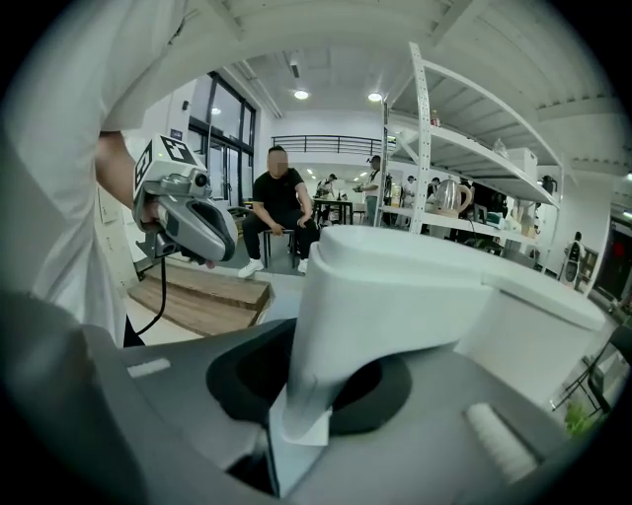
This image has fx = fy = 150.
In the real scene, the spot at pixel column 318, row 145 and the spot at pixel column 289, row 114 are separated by 2.02 m, point to point.
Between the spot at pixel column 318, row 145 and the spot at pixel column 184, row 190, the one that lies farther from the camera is the spot at pixel column 318, row 145.
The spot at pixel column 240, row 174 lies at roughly 4.69 m from the camera.
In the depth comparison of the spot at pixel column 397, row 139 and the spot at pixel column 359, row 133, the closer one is the spot at pixel column 397, row 139.
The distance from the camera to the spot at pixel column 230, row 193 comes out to 4.31 m.
